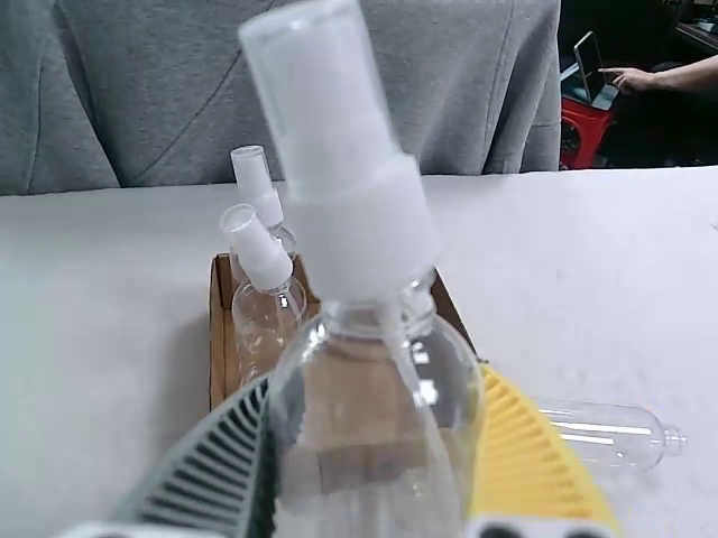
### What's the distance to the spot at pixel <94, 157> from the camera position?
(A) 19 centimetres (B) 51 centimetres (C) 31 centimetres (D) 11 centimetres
B

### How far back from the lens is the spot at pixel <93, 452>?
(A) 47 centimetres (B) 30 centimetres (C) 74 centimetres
B

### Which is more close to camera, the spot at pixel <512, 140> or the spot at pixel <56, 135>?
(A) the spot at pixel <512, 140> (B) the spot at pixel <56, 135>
B

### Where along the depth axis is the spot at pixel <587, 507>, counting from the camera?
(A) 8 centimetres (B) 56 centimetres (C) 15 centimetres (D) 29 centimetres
A

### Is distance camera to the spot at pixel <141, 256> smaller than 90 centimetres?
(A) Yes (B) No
A

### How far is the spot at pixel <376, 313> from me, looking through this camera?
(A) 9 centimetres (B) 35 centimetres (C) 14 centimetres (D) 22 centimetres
A

